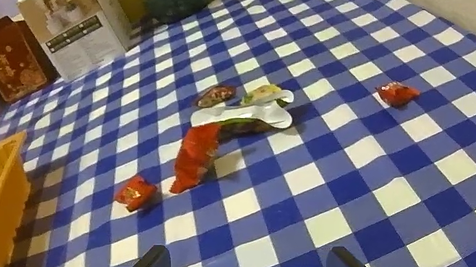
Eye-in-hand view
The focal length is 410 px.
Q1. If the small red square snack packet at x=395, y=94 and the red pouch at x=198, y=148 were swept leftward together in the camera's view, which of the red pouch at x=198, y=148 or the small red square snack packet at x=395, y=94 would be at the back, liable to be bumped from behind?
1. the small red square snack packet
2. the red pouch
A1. 1

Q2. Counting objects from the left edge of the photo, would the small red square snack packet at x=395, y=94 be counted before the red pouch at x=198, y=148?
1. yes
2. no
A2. 2

